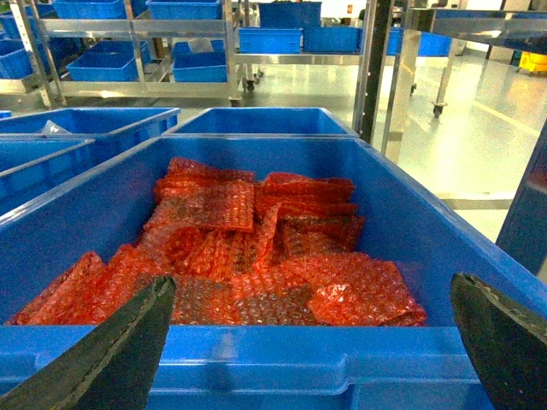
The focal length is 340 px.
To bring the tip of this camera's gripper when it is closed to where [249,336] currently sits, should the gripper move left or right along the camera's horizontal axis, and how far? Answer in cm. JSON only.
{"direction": "left", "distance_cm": 2.3}

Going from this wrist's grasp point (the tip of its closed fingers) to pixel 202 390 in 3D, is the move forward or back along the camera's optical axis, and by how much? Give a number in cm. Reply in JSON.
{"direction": "forward", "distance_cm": 4.4}

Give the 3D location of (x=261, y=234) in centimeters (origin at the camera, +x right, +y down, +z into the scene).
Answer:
(-2.1, 2.7, 42.3)

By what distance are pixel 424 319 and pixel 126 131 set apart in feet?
2.046

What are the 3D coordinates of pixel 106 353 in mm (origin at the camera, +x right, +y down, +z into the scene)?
(-35, 29, 70)

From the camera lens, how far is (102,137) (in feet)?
1.949

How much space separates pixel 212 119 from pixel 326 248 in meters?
0.649

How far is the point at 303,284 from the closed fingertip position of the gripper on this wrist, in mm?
212

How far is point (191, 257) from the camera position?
0.358 meters

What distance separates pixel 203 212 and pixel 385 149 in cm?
54.9

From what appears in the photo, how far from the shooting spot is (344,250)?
471 millimetres

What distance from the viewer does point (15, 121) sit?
0.813 meters

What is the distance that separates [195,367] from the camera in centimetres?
14.2

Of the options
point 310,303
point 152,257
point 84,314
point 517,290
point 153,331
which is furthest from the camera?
point 152,257

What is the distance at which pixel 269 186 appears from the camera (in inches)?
19.54

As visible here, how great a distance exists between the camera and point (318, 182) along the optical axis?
0.506 m

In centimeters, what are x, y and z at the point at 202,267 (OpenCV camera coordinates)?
(-7.7, 5.6, 34.4)

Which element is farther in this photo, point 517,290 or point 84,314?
point 84,314

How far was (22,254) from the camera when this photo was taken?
26.0 cm

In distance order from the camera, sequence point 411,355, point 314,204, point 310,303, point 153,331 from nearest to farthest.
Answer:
point 153,331
point 411,355
point 310,303
point 314,204

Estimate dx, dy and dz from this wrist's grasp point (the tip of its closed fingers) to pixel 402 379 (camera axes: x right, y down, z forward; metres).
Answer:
(0.043, 0.047, 0.042)

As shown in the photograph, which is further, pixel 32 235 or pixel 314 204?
pixel 314 204

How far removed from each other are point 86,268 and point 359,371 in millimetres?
267

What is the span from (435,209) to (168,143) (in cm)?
44.0

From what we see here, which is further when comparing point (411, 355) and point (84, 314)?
point (84, 314)

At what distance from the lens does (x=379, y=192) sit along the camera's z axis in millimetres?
432

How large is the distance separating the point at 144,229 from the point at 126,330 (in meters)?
0.392
